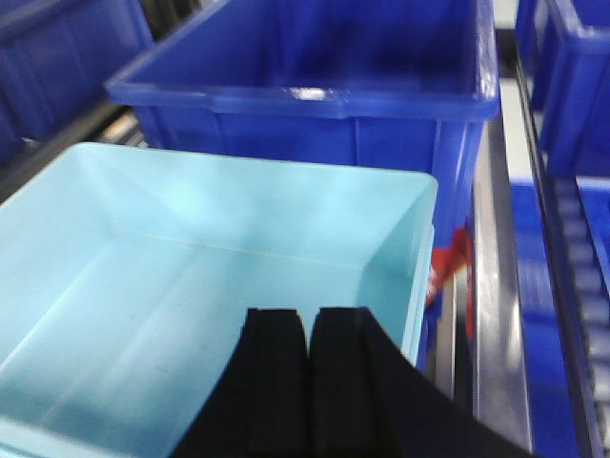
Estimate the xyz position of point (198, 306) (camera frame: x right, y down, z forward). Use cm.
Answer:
(-9.2, 8.1, 40.8)

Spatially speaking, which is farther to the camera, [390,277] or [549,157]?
[549,157]

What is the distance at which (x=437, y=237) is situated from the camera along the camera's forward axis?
1.471 feet

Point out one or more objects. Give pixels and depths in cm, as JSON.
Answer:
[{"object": "dark blue bin", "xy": [315, 57], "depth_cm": 85.4}]

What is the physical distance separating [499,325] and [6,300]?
15.50 inches

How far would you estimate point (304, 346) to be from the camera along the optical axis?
10.4 cm

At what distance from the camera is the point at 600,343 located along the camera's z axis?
1.267ft

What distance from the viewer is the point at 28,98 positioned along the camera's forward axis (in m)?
0.679

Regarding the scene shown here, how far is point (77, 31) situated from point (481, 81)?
0.628 meters

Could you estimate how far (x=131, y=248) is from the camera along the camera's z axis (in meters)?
0.474

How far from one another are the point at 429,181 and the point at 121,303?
0.284m

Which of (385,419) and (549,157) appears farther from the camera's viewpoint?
(549,157)

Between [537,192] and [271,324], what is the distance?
51.8 centimetres

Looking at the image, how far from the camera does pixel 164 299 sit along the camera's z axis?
1.371ft

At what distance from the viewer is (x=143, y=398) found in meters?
0.351

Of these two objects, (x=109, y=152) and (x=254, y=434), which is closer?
(x=254, y=434)

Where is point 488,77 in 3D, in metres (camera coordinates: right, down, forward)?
(0.148, -0.109, 0.382)

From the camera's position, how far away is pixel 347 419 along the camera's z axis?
8.3 cm
